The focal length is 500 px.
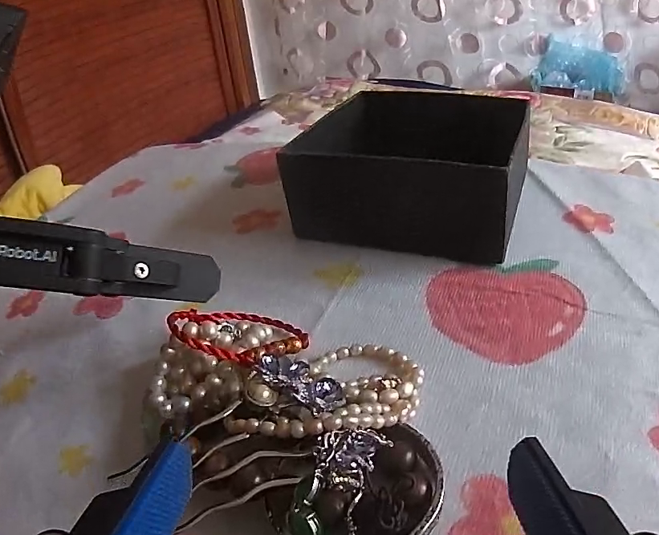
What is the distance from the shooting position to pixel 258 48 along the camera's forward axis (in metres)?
2.245

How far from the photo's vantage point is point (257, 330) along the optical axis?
0.685ft

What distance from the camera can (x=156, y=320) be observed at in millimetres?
254

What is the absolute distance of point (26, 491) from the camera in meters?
0.168

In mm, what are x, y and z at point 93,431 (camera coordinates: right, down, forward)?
(-106, 70, 194)

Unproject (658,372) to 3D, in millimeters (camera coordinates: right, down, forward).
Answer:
(140, 42, 174)

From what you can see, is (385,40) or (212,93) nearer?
(212,93)

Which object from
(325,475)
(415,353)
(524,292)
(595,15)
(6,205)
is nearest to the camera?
(325,475)

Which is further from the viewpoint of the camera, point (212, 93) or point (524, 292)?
point (212, 93)

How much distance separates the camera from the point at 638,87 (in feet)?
5.342

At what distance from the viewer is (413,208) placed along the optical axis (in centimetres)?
25.0

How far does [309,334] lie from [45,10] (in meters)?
0.959

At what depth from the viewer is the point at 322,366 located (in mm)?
207

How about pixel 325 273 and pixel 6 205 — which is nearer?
pixel 325 273

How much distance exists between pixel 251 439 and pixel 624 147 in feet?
3.844

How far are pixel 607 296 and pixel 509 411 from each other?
0.301 ft

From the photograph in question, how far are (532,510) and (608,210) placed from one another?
25.4 centimetres

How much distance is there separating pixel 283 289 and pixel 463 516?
151mm

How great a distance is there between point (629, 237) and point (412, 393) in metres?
0.178

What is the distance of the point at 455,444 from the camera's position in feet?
0.544

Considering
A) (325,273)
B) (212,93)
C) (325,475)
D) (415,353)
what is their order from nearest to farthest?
1. (325,475)
2. (415,353)
3. (325,273)
4. (212,93)

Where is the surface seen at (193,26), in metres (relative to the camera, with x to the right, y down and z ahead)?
(-0.366, -0.654, 1.189)

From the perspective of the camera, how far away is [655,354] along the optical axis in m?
0.182
